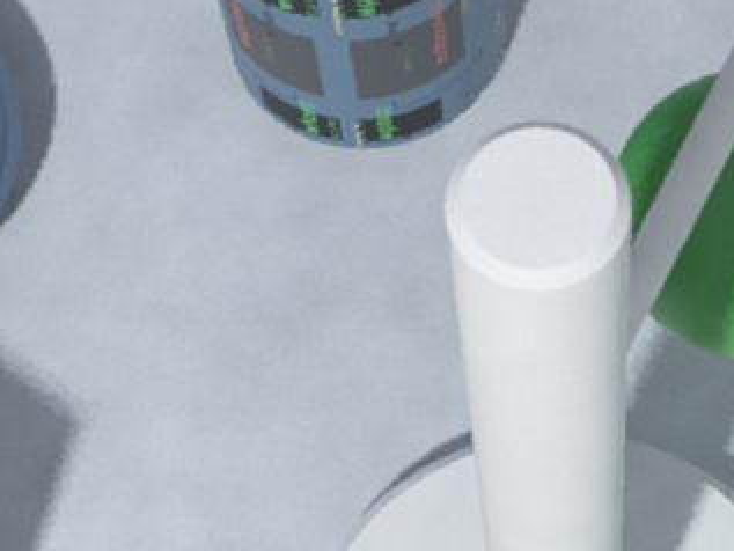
depth excess of pixel (420, 186) over pixel (668, 195):
0.193m
closer: pixel (323, 278) or pixel (619, 510):
Pixel (619, 510)
depth reading for pixel (582, 221):
0.354m
viewer distance to pixel (637, 188):
0.518m
viewer distance to pixel (522, 436):
0.405m
